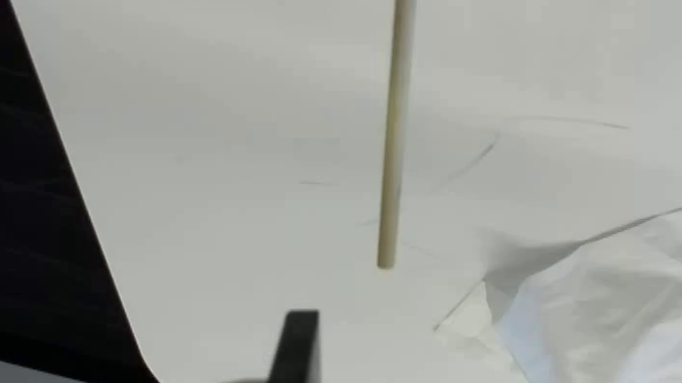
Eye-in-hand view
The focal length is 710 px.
- How far is point (10, 127) away from point (530, 350)? Use cm.
- 154.1cm
- Am I right that point (530, 350) is closer to the camera than point (10, 127), or not?
- yep
- Can you see whether point (584, 360) or point (373, 288) is farther from the camera?
- point (373, 288)
- Tell me the distance between the camera and point (198, 213). Use cm.
- 37.0cm
- Find the distance between point (373, 288) and point (198, 213). Use cm.
- 10.1cm
- What's the z-distance of point (310, 144) from the camera? Use cm.
- 31.5cm
